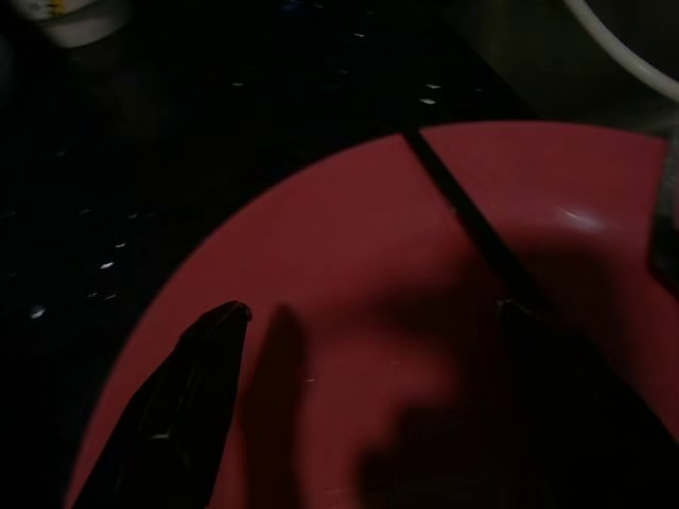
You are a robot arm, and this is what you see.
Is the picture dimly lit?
Yes, it is quite dark.
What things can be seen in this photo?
A red round plate-like object, a dark speckled surface, a thin black stick-like object, a white cord, part of a whitish container and dark gripper fingers.
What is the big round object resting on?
The red round object is on a black, shiny, speckled surface.
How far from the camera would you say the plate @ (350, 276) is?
141 millimetres.
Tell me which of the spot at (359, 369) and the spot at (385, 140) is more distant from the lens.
The spot at (385, 140).
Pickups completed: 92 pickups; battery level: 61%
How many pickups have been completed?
92 pickups
